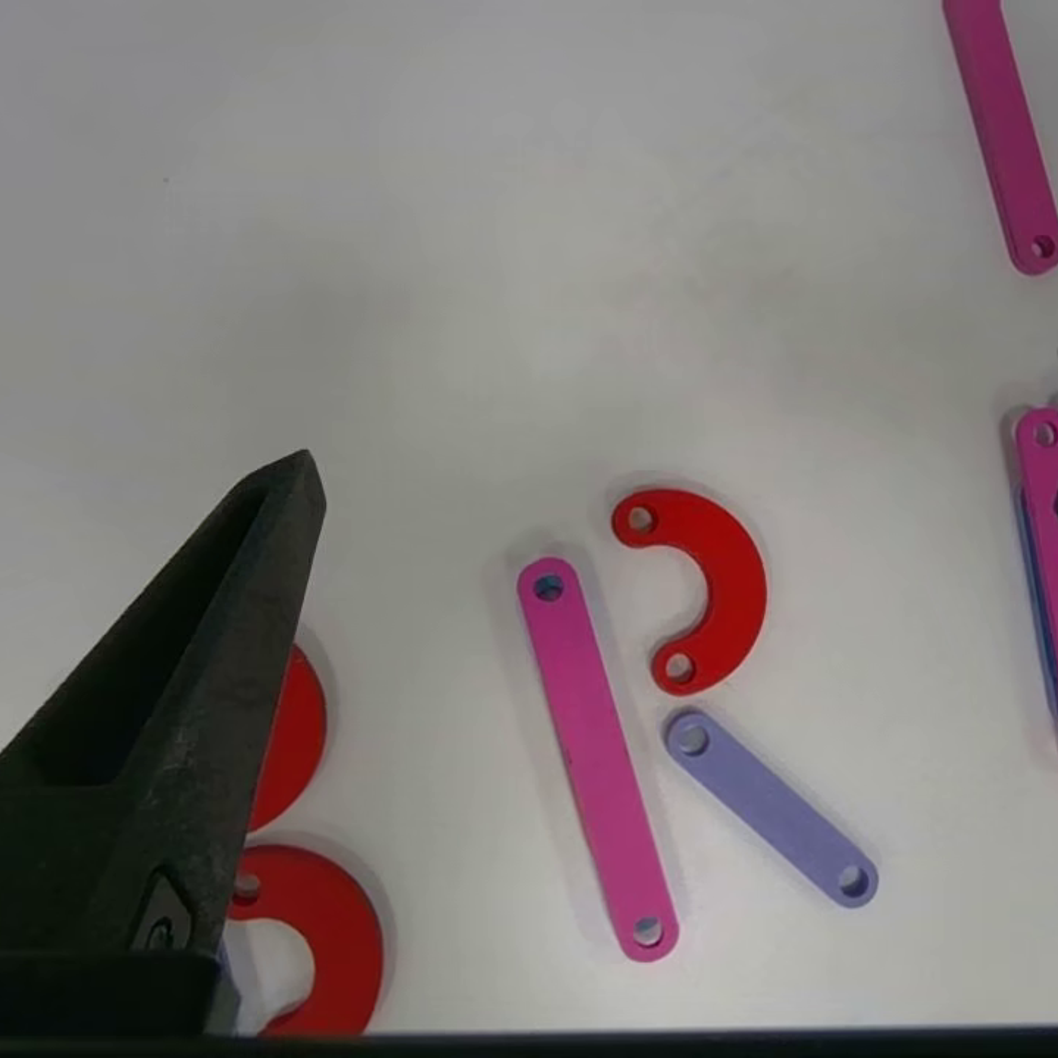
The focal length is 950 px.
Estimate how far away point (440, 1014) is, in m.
0.296
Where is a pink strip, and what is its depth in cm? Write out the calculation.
Pixel: (584, 714)
Endpoints: (539, 561), (655, 960)
Size in the image = √((655 - 539)² + (960 - 561)²) = 416 px
True size ≈ 13.2 cm
Depth = focal length · true size / size in the image = 950 · 13.2 / 416 = 30.1 cm
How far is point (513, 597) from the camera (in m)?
0.312
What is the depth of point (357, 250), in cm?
31.9
